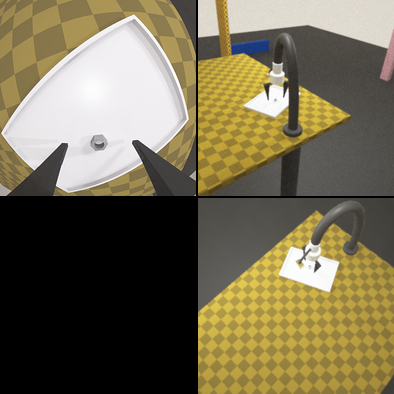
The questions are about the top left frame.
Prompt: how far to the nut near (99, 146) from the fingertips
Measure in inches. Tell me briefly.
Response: Looks like 0.3 inches.

